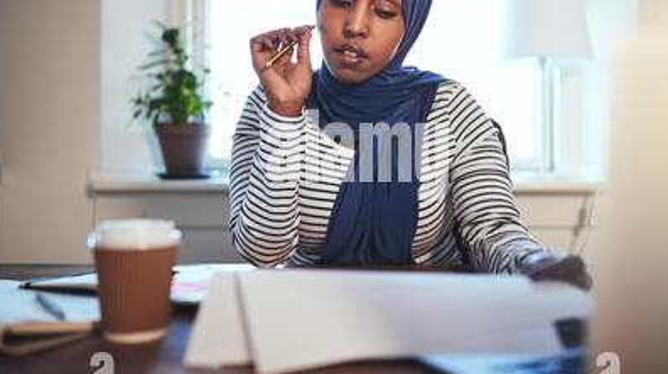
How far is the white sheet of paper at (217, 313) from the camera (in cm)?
45.0
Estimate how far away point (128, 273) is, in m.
0.505
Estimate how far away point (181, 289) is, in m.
0.675
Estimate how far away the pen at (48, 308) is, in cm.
58.0
